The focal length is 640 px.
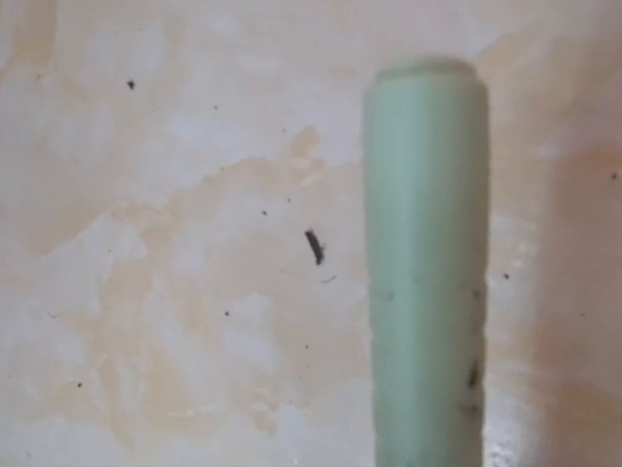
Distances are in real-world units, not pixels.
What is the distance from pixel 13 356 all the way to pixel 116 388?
0.040 metres

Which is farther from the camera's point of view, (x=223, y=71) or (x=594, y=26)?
(x=223, y=71)

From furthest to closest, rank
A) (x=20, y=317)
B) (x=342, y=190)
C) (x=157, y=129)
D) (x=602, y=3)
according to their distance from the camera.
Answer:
(x=20, y=317) → (x=157, y=129) → (x=342, y=190) → (x=602, y=3)

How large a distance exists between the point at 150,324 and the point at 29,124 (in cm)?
5.5

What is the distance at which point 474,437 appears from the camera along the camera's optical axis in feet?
0.215

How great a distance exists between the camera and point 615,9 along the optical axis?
8.8 cm

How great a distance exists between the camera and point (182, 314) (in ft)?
0.477

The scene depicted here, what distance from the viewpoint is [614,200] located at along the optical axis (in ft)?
0.292

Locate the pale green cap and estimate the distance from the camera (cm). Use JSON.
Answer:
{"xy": [424, 317], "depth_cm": 6.1}

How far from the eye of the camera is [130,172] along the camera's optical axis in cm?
15.0

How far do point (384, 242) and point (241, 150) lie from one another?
0.074 meters

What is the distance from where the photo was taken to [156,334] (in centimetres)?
15.1

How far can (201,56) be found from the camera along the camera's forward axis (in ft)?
0.443

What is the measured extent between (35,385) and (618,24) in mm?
161

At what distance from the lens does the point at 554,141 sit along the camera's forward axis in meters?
0.094

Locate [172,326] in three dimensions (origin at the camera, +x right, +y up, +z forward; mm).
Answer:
(-29, -20, 147)

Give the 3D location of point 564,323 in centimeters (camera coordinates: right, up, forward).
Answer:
(4.0, -1.3, 9.4)

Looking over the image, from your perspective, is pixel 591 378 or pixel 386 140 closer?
pixel 386 140
